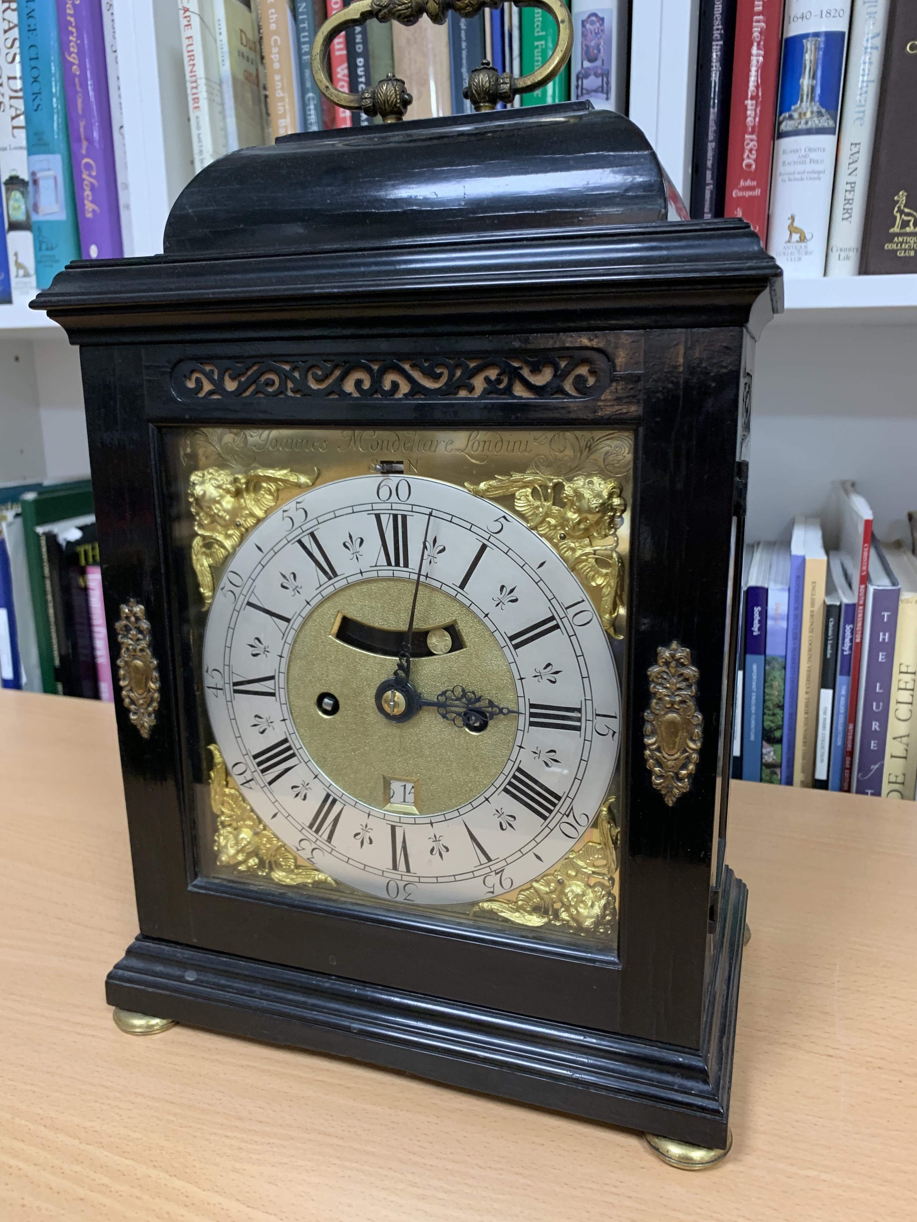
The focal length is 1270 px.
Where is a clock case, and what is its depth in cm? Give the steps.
Position in the image: (452, 293)
Edge pixels: (408, 125), (497, 1093)
Size in pixels = √((497 - 408)² + (1093 - 125)²) = 972 px
Actual size ≈ 33.1 cm
Distance from the camera = focal length · actual size / size in pixels = 1270 · 33.1 / 972 = 43.2 cm
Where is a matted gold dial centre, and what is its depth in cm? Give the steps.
Position in the image: (360, 676)
Edge pixels: (320, 602), (479, 793)
Size in pixels = √((479 - 320)² + (793 - 602)²) = 249 px
Actual size ≈ 8.9 cm
Distance from the camera = focal length · actual size / size in pixels = 1270 · 8.9 / 249 = 45.4 cm
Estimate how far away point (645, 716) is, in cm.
42.3
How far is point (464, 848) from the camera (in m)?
0.46
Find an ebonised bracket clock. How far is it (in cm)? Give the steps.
Position in the image: (431, 605)
Edge pixels: (388, 126), (473, 1084)
Size in pixels = √((473 - 388)² + (1084 - 126)²) = 962 px
Actual size ≈ 33.4 cm
Distance from the camera = focal length · actual size / size in pixels = 1270 · 33.4 / 962 = 44.1 cm
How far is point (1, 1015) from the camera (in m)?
0.51
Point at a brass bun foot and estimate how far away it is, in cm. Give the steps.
Position in the image: (686, 1153)
Edge pixels: (649, 1148), (724, 1157)
Size in pixels = √((724 - 649)² + (1157 - 1148)²) = 76 px
Actual size ≈ 2.6 cm
Distance from the camera = focal length · actual size / size in pixels = 1270 · 2.6 / 76 = 43.4 cm
